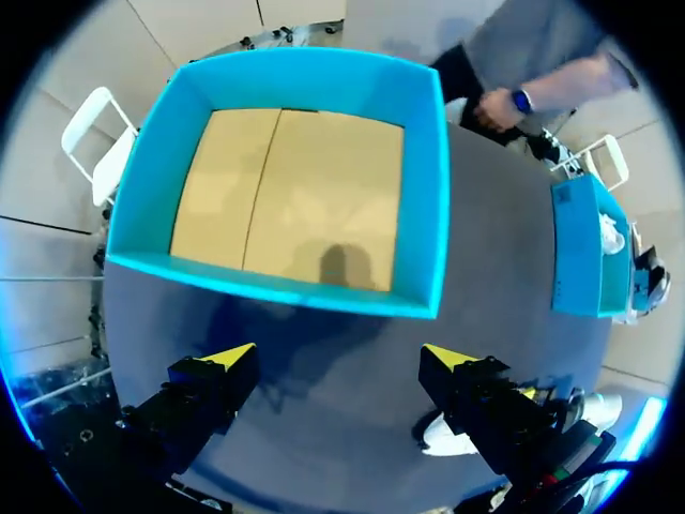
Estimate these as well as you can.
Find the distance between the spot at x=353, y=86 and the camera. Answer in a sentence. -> I'd estimate 24.9cm.
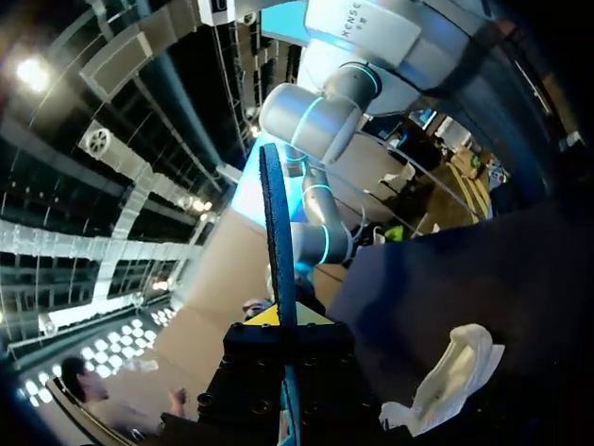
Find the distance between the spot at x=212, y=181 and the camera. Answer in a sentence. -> I'd estimate 660.3cm.
